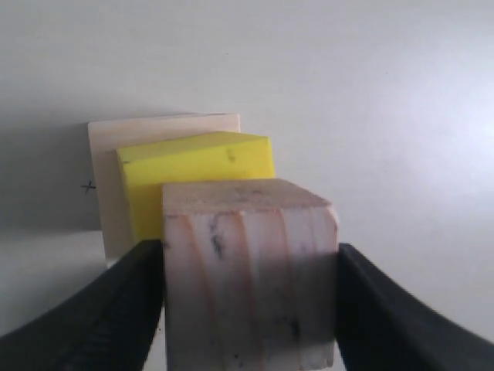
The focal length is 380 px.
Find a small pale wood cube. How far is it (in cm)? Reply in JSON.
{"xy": [251, 245], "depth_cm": 10.3}
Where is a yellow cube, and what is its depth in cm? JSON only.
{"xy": [214, 156], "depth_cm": 14.9}
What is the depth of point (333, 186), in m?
0.343
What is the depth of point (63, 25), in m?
0.247
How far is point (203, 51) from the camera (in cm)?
28.2
